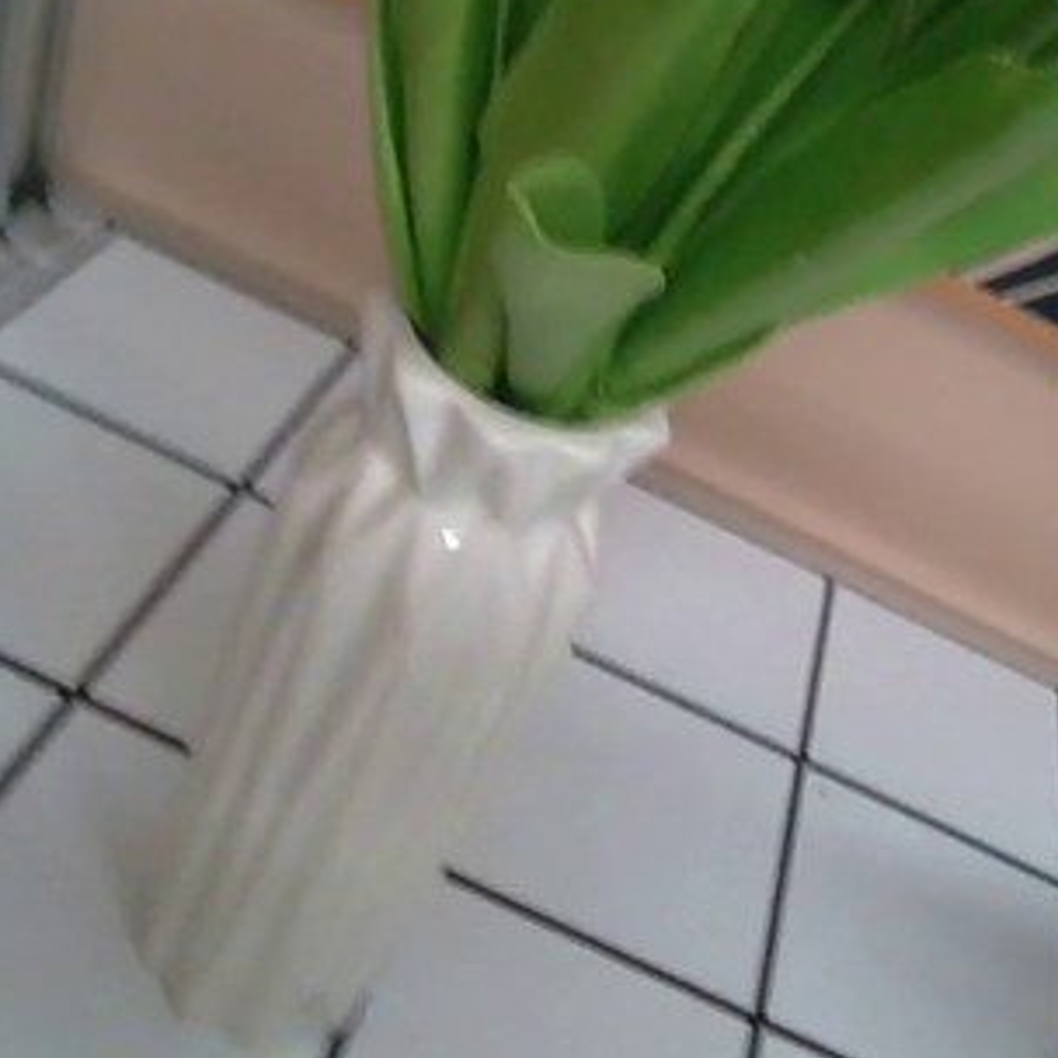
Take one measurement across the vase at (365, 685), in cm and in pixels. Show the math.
Real size ≈ 5.4 cm
Edges: (229, 625), (502, 747)
Size in the image = √((502 - 229)² + (747 - 625)²) = 299 px
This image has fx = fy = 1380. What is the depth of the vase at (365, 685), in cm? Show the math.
Depth = focal length · real size / size in the image = 1380 · 5.4 / 299 = 24.9 cm
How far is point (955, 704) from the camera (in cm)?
49.7
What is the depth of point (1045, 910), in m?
0.436
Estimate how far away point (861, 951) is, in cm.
39.5
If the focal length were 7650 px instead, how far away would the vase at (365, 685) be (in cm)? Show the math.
Depth = focal length · real size / size in the image = 7650 · 5.4 / 299 = 138.2 cm
